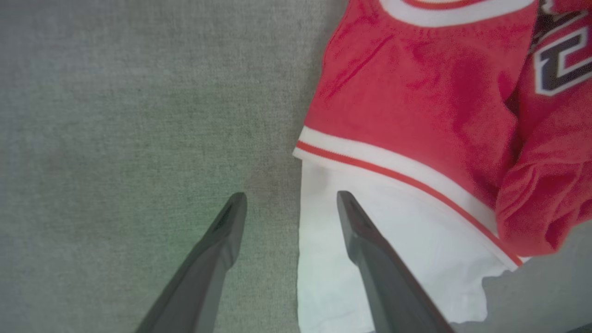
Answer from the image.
Between the spot at (501, 260) and the spot at (95, 227), the nearer to the camera turns out to be the spot at (95, 227).
Looking at the spot at (544, 89) and the white cloth located at (333, 277), what sits nearer the lens is the spot at (544, 89).
Of the spot at (507, 175) and the spot at (403, 219), the more distant from the viewpoint is the spot at (403, 219).
In this image, the depth of the spot at (284, 291) is roughly 144 mm.
The spot at (268, 175) appears at a camera distance of 127 mm.
From the spot at (284, 291) to the white cloth located at (333, 277) it is 32 mm.
